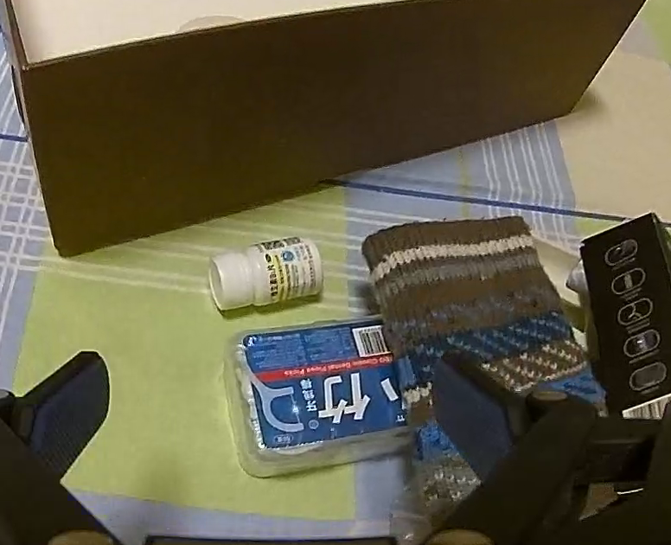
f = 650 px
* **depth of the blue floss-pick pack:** 24.4 centimeters
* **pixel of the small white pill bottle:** (265,269)
